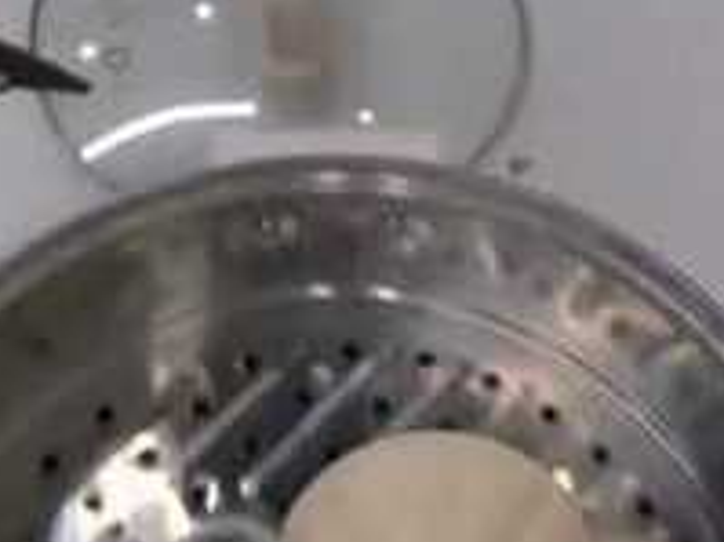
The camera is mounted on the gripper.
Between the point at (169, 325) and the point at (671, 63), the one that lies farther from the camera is the point at (671, 63).
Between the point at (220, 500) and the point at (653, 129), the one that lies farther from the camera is the point at (653, 129).
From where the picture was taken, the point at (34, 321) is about 38.3 centimeters away.
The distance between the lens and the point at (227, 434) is 41.6 centimeters.
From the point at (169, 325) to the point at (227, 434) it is 4.3 centimeters.
